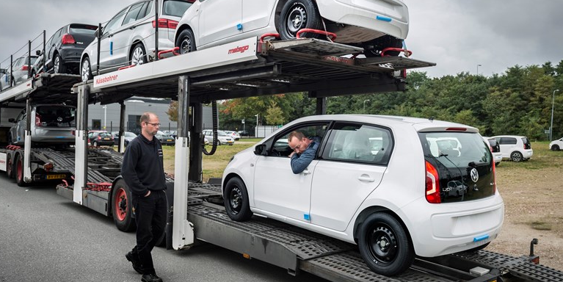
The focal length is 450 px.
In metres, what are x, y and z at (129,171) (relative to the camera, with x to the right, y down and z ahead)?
(-1.59, 0.32, 4.76)

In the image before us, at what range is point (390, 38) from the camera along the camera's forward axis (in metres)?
5.39

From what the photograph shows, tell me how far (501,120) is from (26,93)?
170ft

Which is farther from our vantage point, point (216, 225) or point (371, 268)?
point (216, 225)

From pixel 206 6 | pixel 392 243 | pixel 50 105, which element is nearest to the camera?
pixel 392 243

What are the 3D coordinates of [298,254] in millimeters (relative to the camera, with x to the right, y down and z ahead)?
(167, 1109, 4397)

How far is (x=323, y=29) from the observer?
4.85m

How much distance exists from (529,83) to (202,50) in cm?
6809

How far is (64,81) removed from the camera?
10.9 metres

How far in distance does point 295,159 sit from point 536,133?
184 feet

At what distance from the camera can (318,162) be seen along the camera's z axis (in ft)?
15.3

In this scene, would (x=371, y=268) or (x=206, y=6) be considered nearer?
(x=371, y=268)

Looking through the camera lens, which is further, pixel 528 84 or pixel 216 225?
pixel 528 84

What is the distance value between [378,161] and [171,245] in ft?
11.1

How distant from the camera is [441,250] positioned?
12.4 feet

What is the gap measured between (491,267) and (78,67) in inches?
407

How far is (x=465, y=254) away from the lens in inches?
181

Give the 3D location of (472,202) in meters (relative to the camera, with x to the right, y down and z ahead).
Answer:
(1.74, 0.56, 4.03)

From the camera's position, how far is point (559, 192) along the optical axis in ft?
41.4

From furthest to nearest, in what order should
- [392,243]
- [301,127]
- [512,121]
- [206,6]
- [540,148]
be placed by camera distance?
[512,121]
[540,148]
[206,6]
[301,127]
[392,243]

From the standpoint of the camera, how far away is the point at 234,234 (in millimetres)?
5204

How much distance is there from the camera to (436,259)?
4.57m

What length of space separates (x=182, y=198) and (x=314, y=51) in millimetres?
2679
